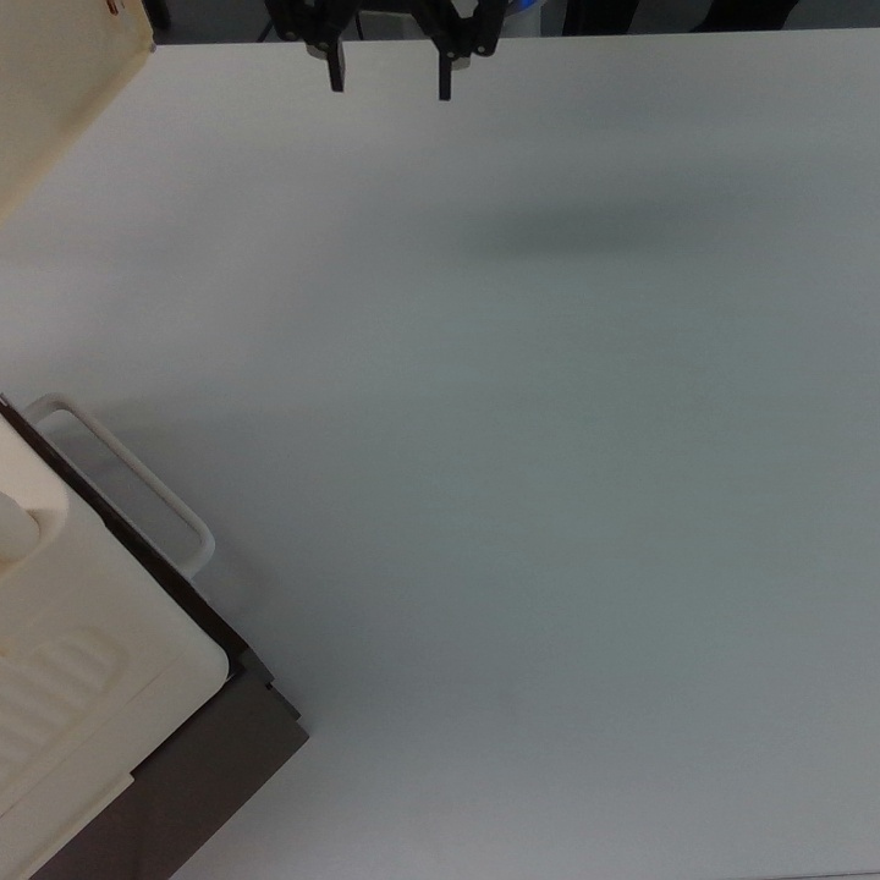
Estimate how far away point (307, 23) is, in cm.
63.3
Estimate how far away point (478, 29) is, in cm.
62.8
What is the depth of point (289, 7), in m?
0.61
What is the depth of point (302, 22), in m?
0.63
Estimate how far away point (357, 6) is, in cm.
61.4
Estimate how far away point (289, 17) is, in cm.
62.1
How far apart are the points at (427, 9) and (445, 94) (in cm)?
7.7
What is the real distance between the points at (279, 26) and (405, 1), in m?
0.08
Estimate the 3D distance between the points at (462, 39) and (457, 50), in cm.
0.7
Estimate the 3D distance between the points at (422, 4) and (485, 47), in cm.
5.0
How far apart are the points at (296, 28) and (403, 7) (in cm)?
6.6
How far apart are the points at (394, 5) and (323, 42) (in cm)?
5.3
